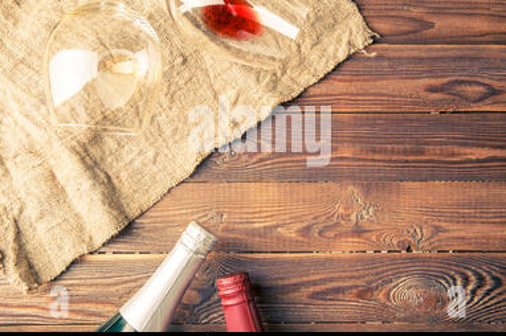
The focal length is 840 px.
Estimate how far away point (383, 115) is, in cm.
91.1
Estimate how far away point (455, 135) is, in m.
0.912
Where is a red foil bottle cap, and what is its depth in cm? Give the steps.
Position in the image: (239, 303)
Endpoints: (229, 275), (247, 331)
Size in pixels = sqrt((247 - 229)^2 + (331 - 275)^2) = 59 px
Real size: about 5.7 cm
Depth = focal length * real size / size in pixels = 840 * 5.7 / 59 = 81.2 cm
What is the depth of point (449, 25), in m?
0.913
